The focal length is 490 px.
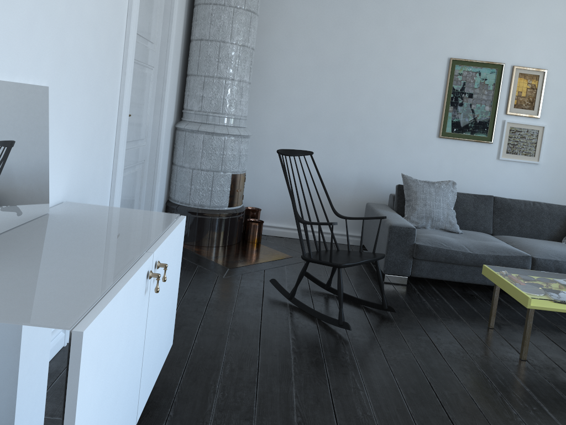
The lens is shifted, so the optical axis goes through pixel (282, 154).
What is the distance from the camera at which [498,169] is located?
5.04 metres

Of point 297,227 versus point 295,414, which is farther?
point 297,227

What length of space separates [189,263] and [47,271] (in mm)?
5260

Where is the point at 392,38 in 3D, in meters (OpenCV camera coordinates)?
(1.10, -1.17, 4.92)

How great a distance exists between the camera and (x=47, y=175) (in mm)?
1935

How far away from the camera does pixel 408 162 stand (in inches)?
198

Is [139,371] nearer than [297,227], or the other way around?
[139,371]

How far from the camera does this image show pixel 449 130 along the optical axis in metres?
5.00

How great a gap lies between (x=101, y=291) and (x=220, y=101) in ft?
17.0

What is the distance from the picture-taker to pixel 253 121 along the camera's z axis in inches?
195

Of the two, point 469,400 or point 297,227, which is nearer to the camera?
point 469,400

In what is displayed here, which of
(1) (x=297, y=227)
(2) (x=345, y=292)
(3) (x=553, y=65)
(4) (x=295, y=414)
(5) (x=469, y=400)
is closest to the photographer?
(4) (x=295, y=414)

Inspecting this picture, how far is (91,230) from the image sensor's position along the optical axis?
8677mm

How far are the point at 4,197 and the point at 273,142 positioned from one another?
346 cm

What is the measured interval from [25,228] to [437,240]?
7.12 m

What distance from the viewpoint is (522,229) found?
463cm

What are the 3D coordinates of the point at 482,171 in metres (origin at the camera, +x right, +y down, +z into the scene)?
(2.06, 0.18, 5.04)

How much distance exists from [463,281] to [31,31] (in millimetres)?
3538

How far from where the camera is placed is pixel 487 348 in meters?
2.94

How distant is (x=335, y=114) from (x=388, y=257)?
1.66 meters

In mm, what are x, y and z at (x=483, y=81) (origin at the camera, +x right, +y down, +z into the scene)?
(2044, -747, 4966)

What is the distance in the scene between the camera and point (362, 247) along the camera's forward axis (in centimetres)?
494

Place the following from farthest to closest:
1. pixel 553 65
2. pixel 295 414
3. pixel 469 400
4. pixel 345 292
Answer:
pixel 553 65 > pixel 345 292 > pixel 469 400 > pixel 295 414
